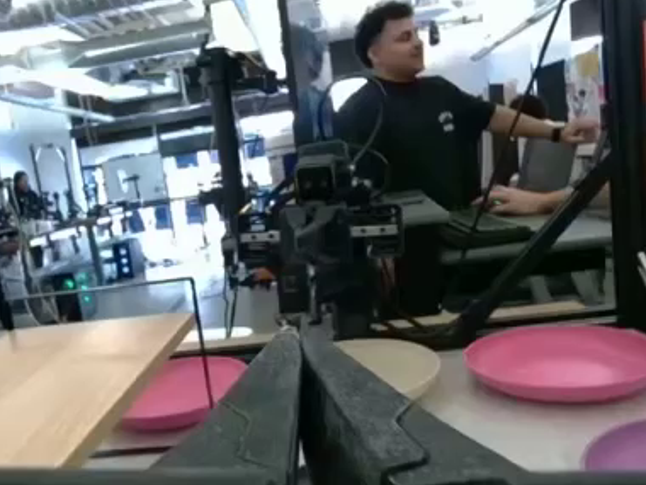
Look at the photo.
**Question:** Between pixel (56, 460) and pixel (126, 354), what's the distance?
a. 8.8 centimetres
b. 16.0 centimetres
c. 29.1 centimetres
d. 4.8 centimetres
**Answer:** b

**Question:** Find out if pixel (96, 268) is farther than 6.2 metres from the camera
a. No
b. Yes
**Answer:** a

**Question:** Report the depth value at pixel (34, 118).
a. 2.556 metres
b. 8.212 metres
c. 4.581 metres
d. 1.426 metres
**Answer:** c

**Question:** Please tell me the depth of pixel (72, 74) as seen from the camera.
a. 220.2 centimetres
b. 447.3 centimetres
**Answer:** b

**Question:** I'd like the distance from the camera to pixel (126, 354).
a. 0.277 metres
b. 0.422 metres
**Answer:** b

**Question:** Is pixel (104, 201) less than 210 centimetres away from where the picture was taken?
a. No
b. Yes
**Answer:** a

